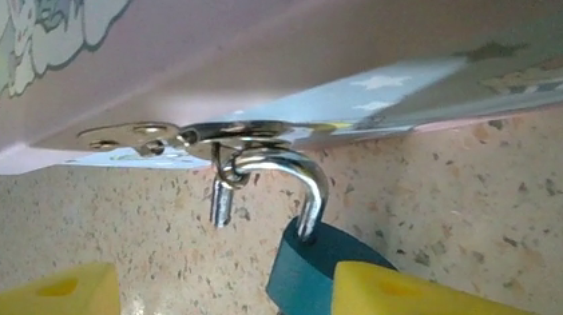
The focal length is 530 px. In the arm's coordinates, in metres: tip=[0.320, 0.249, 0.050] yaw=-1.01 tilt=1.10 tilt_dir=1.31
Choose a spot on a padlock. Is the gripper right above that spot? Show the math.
Padlock: pixel (312, 280)
Going straight down, the gripper lands at: (302, 280)
Gap right in the image: about 0.001 m
Gap up in the image: about 0.000 m
Image right, in the arm's axes = (cos(yaw), sin(yaw)) = (cos(-1.01), sin(-1.01)) = (0.532, -0.847)
Image up, in the arm's axes = (-sin(yaw), cos(yaw)) = (0.847, 0.532)
Move = gap right * image right + gap up * image up = 0.001 * (0.532, -0.847) + 0.000 * (0.847, 0.532) = (0.001, -0.001) m
New position = tip + move = (0.320, 0.249) + (0.001, -0.001) = (0.321, 0.248) m
Distance to move = sqrt(0.001^2 + (-0.001)^2) = 0.001 m
Lined up (within 0.02 m)? 0.001 < 0.02, so yes
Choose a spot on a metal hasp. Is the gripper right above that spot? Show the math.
Metal hasp: pixel (190, 132)
Going straight down, the gripper lands at: (302, 280)
Gap right in the image: about 0.010 m, ignoring height (the point only appears left of the landing spot because of the viewpoint)
Gap up in the image: about 0.026 m
Image right, in the arm's axes = (cos(yaw), sin(yaw)) = (cos(-1.01), sin(-1.01)) = (0.532, -0.847)
Image up, in the arm's axes = (-sin(yaw), cos(yaw)) = (0.847, 0.532)
Move = gap right * image right + gap up * image up = 0.010 * (0.532, -0.847) + 0.026 * (0.847, 0.532) = (0.027, 0.005) m
New position = tip + move = (0.320, 0.249) + (0.027, 0.005) = (0.347, 0.254) m
Distance to move = sqrt(0.027^2 + 0.005^2) = 0.027 m
Lined up (within 0.02 m)? 0.027 >= 0.02, so no
